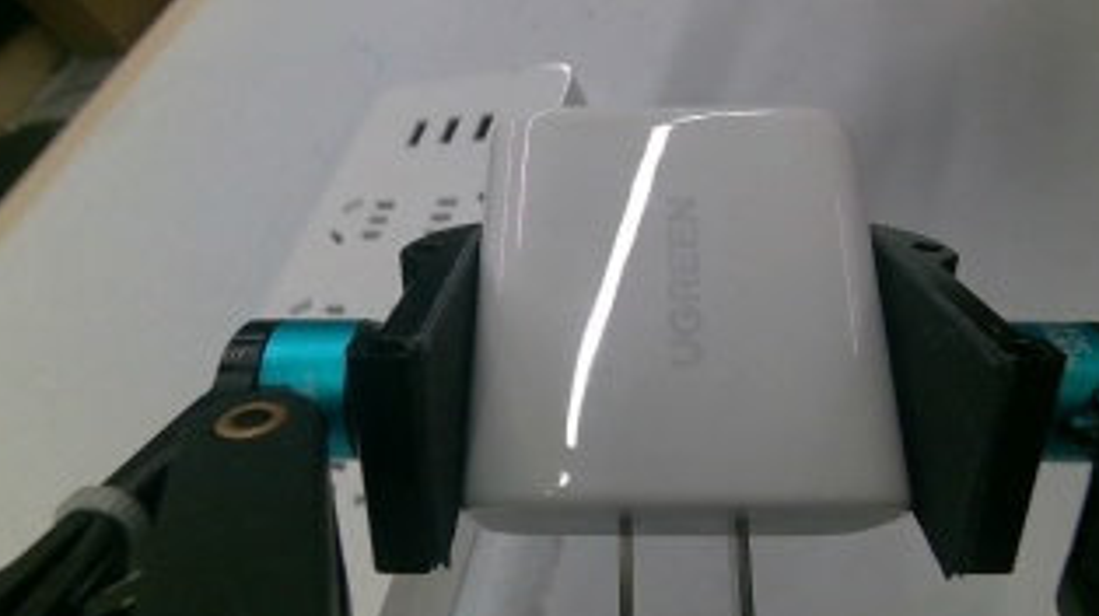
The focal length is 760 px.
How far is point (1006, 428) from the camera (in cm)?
6.5
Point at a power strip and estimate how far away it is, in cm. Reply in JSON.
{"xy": [404, 194], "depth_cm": 25.9}
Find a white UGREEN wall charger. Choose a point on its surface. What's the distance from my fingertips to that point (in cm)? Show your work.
Where the fingertips would meet: pixel (667, 327), depth ≈ 11.4 cm
White UGREEN wall charger: pixel (687, 400), depth ≈ 7.7 cm
Forward = object depth - fingertip depth = 7.7 - 11.4 = -3.7 cm
Right of the fingertips ≈ -0.1 cm
Down from the fingertips ≈ 0.5 cm
Total distance = sqrt(forward^2 + right^2 + down^2) = sqrt((-3.7)^2 + (-0.1)^2 + 0.5^2) = 3.7 cm
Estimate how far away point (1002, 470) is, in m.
0.066
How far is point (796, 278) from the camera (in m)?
0.082
